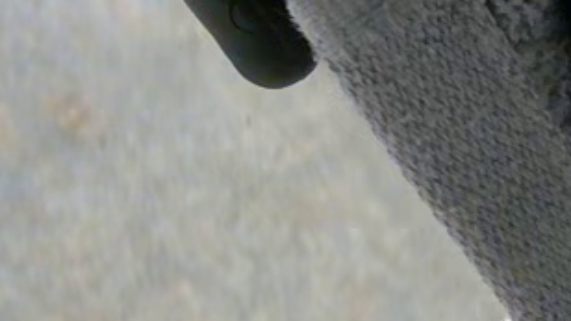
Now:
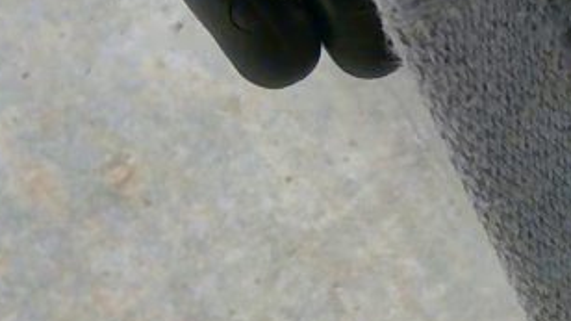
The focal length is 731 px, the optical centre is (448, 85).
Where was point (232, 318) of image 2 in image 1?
[193, 259]
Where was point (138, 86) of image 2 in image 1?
[90, 24]
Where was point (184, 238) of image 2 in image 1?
[141, 179]
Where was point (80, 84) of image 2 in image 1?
[29, 22]
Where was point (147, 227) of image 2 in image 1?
[103, 168]
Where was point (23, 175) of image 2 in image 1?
out of view
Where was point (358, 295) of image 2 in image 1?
[320, 236]
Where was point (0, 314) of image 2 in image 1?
out of view
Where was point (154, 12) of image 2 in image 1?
out of view
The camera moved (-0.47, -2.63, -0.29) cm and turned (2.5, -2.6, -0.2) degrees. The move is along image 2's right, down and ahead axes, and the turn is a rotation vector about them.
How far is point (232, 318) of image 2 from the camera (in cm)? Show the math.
In image 1: (193, 259)
Lens distortion: small
Corrected for the turn = (193, 259) rotated by (-2.5, 2.6, 0.2) degrees = (226, 289)
Parallax in y = 289 - 318 = -29 px
Pixels from centre = 289 - 85 = 204 px
Depth = (focal length * move down - pixels from centre * move ahead) / parallax = (731 * (-2.63) - 204 * (-0.29)) / (-29) = (-1922.53 - (-59.16)) / (-29) = -1863.37 / (-29) = 64.3 cm
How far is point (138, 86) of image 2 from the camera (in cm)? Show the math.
In image 1: (90, 24)
Lens distortion: small
Corrected for the turn = (90, 24) rotated by (-2.5, 2.6, 0.2) degrees = (131, 56)
Parallax in y = 56 - 86 = -30 px
Pixels from centre = 56 - 85 = -29 px
Depth = (focal length * move down - pixels from centre * move ahead) / parallax = (731 * (-2.63) - (-29) * (-0.29)) / (-30) = (-1922.53 - 8.41) / (-30) = -1930.94 / (-30) = 64.4 cm
